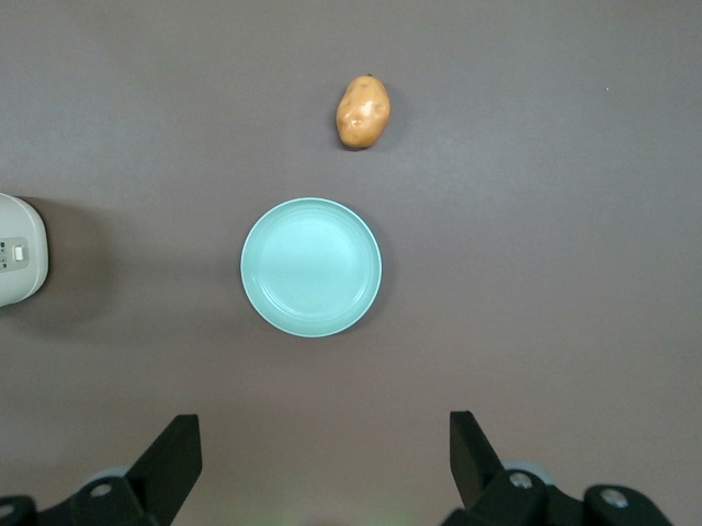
camera to the pale green plate distance pls
Answer "N/A" if you can't see it.
about 0.607 m
Checking: how far is the spot at pixel 111,423 from my camera right now?
about 0.658 m
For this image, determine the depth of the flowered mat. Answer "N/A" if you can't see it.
N/A
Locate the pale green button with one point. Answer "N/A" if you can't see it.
N/A
